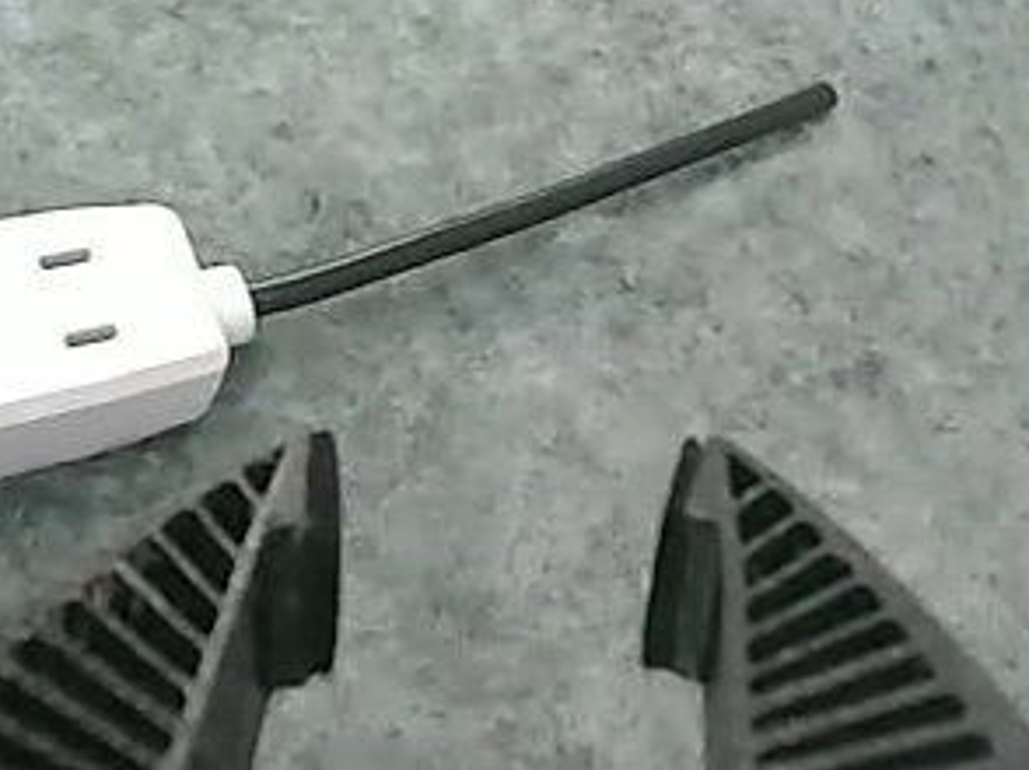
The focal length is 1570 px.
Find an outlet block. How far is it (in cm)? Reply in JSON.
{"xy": [8, 348], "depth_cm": 20.3}
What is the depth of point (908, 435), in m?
0.266
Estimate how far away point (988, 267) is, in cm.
29.4
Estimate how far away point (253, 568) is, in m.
0.114
